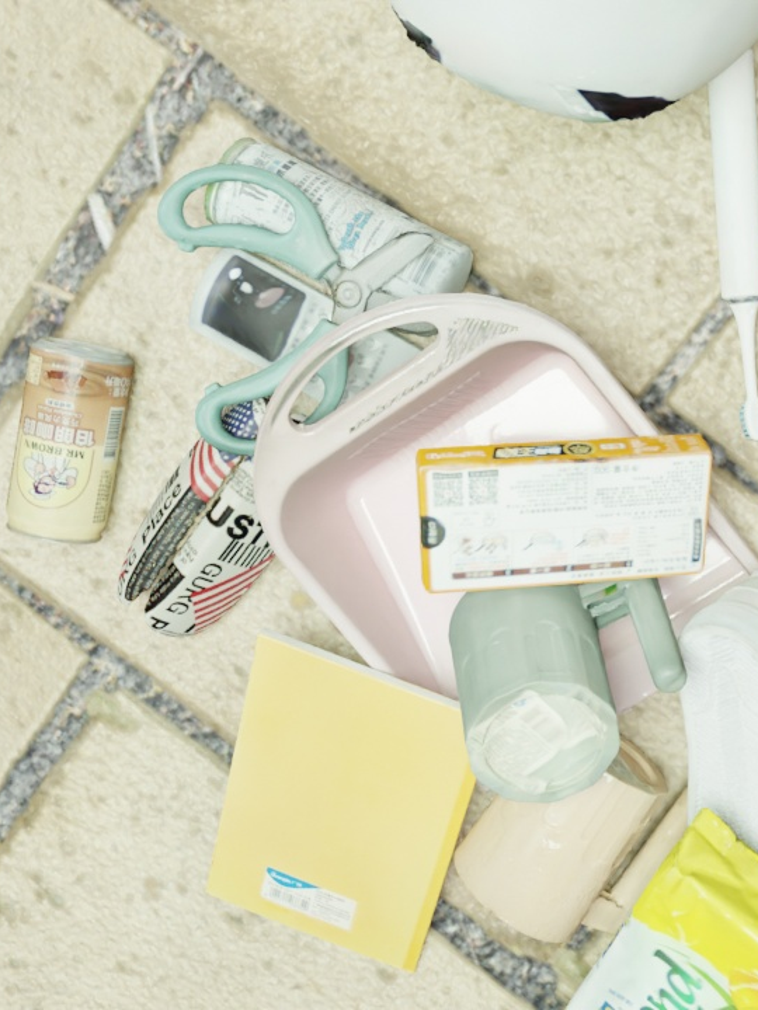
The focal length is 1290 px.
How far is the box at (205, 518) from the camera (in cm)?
76.8
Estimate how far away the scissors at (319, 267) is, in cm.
70.7
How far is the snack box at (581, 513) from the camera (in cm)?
67.9
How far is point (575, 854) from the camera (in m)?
0.706
